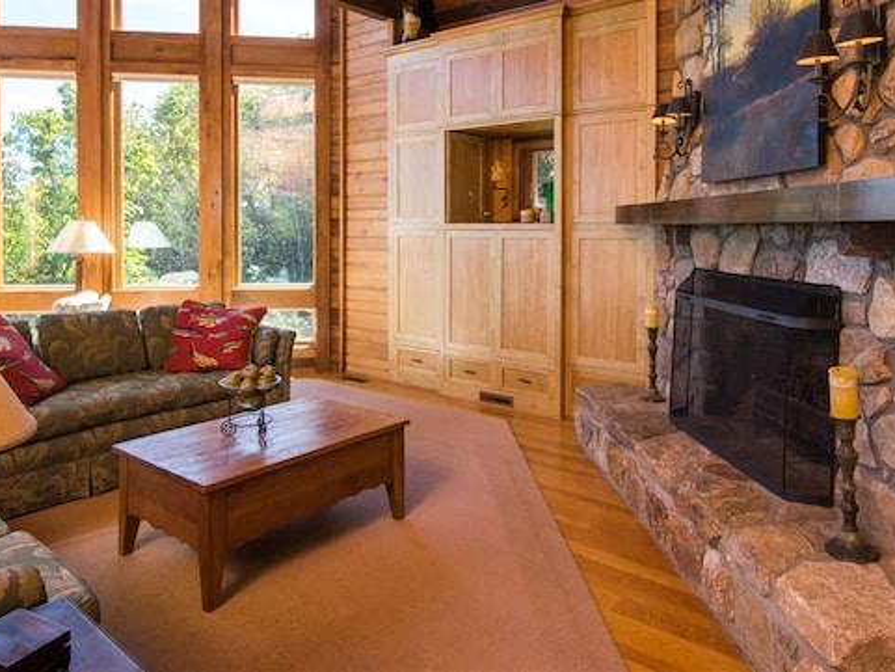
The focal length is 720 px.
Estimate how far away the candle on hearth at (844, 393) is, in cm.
214.1
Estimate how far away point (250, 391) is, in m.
2.887
